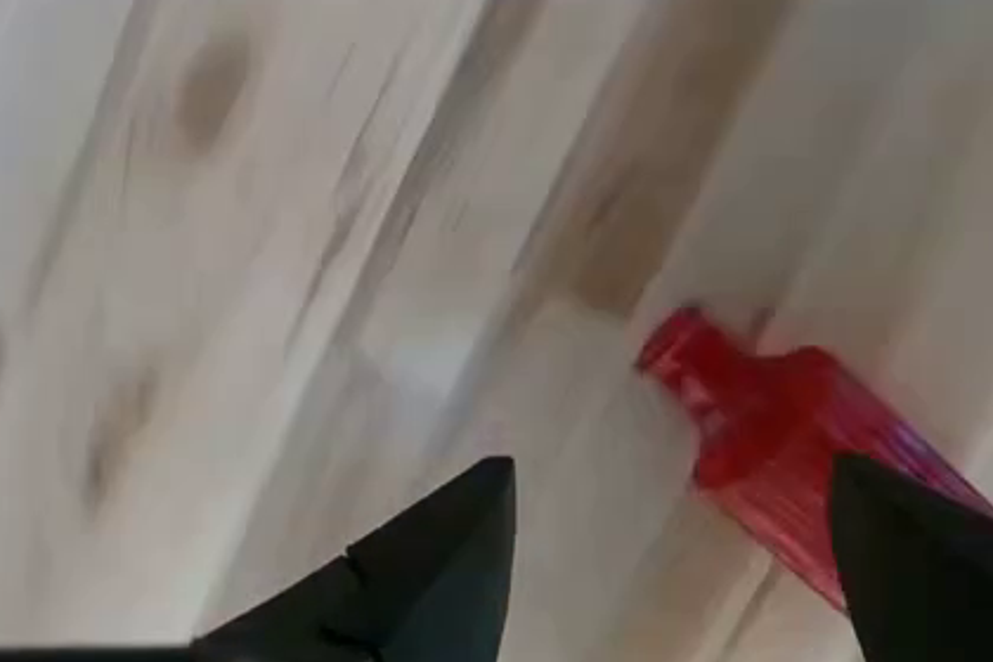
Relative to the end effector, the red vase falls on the right.
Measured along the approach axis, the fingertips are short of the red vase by 12.1 centimeters.
